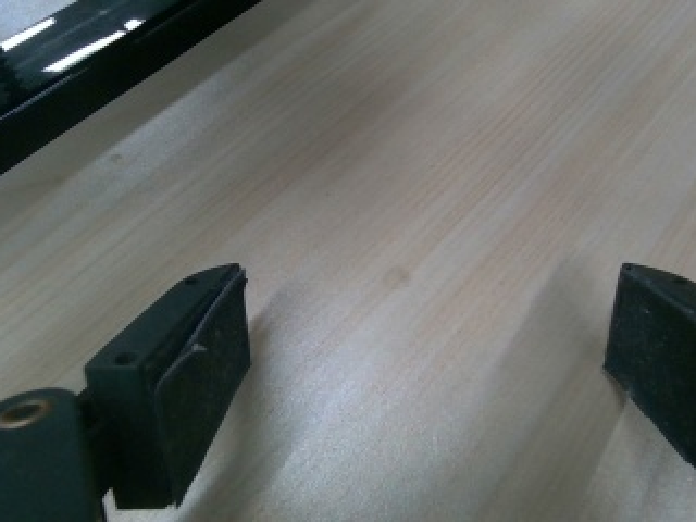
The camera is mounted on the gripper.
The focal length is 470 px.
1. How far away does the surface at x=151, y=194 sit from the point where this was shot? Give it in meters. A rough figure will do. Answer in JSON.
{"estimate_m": 0.13}
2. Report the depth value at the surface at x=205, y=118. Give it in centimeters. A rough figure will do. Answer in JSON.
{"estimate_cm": 14}
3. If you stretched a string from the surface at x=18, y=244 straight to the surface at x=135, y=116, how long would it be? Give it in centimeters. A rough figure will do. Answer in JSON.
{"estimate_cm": 5}
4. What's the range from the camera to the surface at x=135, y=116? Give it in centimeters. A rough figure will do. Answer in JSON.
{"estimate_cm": 14}
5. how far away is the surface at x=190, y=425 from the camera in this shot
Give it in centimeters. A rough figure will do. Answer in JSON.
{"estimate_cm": 7}
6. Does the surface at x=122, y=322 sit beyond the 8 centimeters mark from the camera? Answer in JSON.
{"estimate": true}
